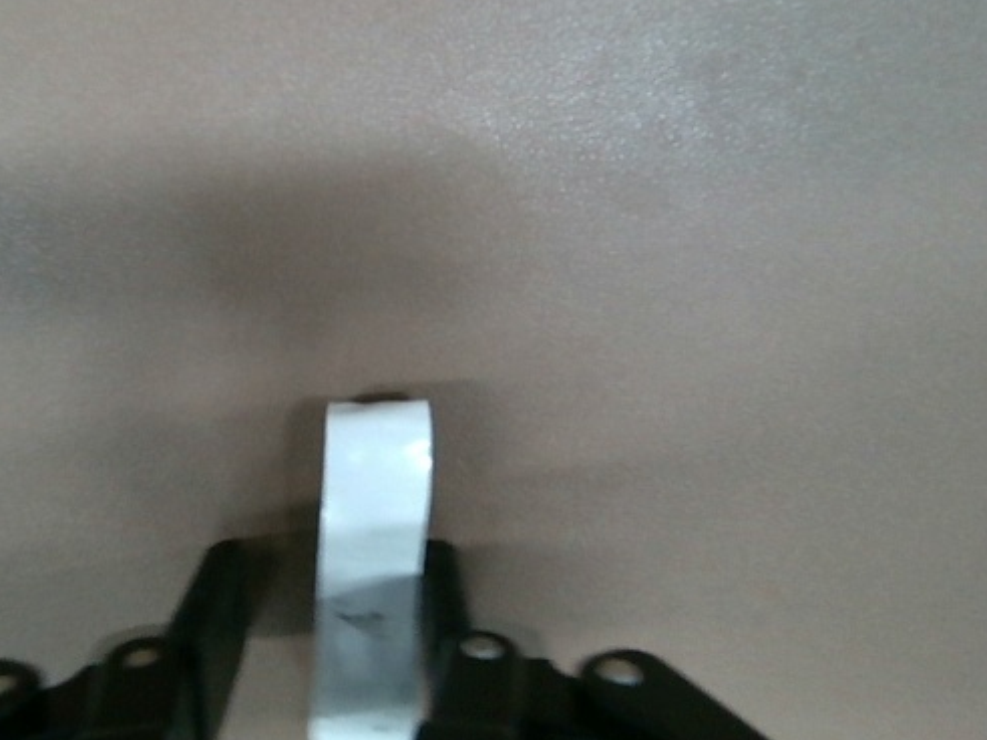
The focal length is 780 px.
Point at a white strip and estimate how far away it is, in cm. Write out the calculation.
Pixel: (376, 479)
Edge pixels: (318, 579), (419, 584)
Size in pixels = √((419 − 318)² + (584 − 579)²) = 101 px
Physical size ≈ 1.8 cm
Depth = focal length × physical size ÷ size in pixels = 780 × 1.8 ÷ 101 = 13.9 cm
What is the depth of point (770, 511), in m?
0.149
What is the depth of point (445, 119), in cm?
13.8
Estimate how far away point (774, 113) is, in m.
0.137
